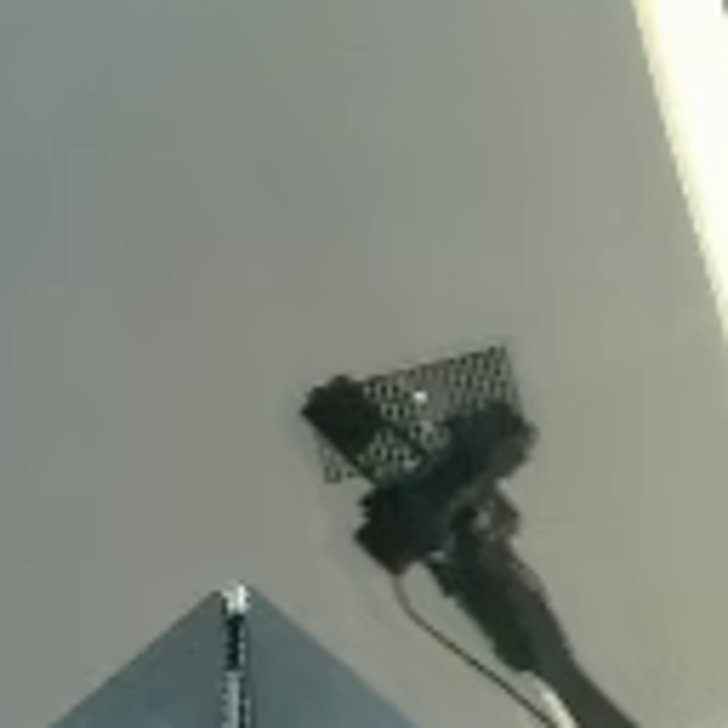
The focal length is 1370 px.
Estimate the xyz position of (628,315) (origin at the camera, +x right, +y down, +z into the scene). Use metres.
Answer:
(0.109, -0.020, 0.585)

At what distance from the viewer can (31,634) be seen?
1.522 ft

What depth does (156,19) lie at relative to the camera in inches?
19.74

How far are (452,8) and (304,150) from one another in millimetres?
90

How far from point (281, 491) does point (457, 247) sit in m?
0.122

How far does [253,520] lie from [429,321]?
0.348ft

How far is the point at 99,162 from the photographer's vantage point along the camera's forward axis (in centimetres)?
48.0

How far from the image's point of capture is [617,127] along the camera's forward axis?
585mm

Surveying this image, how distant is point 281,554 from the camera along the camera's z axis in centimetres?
50.9

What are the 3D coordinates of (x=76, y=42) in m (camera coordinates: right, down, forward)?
(-0.103, -0.115, 0.485)

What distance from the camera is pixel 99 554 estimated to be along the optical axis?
0.476 m

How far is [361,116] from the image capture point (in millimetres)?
534

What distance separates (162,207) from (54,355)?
0.068 meters

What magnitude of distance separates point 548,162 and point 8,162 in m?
0.223

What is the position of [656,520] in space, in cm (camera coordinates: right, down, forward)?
(12.2, 6.6, 58.7)

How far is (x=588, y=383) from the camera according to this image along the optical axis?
575 millimetres

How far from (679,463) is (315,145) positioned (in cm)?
20.9

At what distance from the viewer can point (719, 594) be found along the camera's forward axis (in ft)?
1.963
